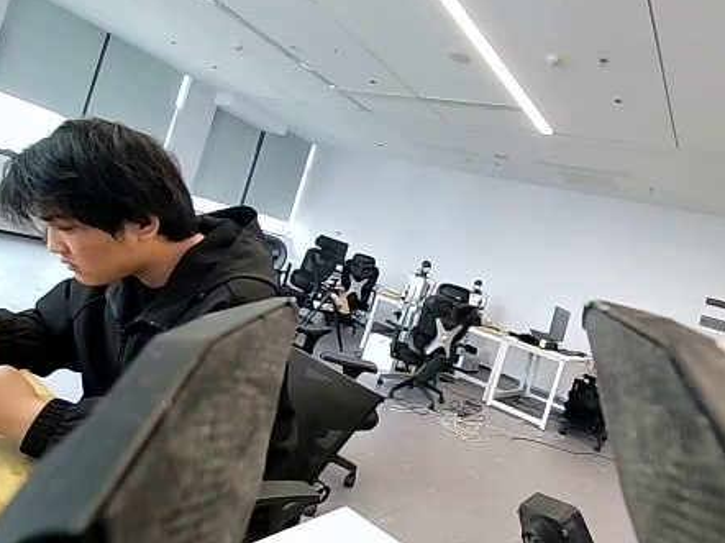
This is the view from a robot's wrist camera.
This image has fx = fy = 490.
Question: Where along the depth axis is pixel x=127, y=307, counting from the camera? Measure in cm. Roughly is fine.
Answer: 85cm

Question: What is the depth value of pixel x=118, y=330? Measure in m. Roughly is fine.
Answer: 0.86m

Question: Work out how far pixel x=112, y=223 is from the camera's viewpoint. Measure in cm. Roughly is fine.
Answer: 76cm

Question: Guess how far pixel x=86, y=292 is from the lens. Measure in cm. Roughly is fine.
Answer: 93cm

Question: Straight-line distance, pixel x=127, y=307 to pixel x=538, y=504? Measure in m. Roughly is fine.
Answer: 0.75m

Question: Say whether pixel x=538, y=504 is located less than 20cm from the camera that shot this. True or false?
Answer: False

